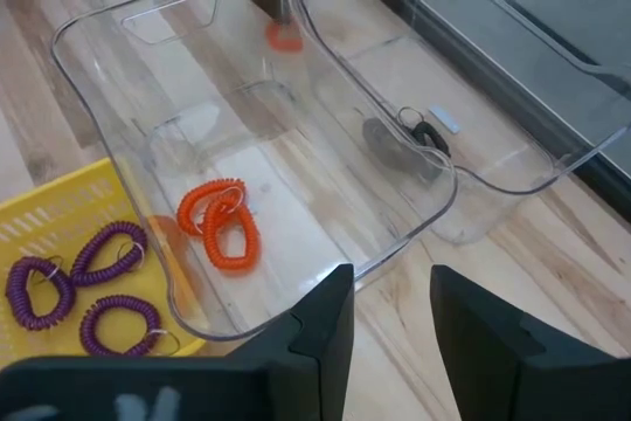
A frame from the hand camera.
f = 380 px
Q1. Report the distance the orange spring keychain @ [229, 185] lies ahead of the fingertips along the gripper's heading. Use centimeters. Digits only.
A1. 20.8

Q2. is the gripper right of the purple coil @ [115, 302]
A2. Yep

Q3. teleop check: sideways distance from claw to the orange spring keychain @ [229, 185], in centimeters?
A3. 11.7 left

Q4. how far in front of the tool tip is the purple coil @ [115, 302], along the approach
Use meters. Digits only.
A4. 0.132

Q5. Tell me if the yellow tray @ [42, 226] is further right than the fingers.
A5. Nope

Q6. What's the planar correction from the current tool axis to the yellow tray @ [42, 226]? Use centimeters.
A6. 23.4 left and 4.6 down

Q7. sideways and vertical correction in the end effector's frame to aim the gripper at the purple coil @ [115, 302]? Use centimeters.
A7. 18.3 left and 9.7 down

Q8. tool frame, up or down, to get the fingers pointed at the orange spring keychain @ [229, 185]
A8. down

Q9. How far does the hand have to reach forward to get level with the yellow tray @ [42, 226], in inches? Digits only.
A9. 5.9

